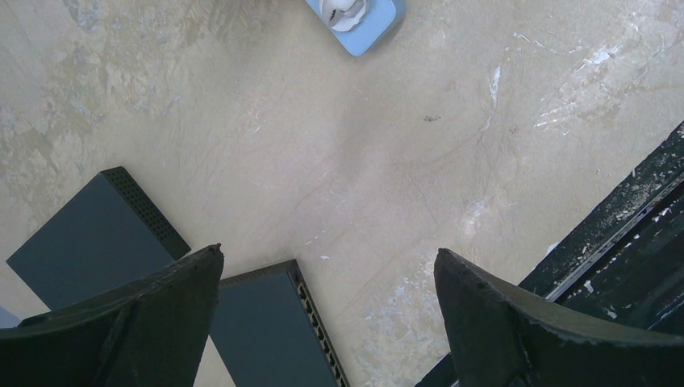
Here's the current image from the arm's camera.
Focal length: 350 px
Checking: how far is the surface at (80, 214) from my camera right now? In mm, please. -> Approximately 306 mm.
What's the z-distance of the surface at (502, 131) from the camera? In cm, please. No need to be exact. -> It's roughly 26 cm from the lens.
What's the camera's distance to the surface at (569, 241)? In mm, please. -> That's 274 mm.
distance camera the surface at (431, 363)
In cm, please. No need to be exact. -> Maybe 32 cm.
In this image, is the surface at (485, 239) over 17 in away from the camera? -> no
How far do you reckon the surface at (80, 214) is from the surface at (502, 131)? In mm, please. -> That's roughly 363 mm.
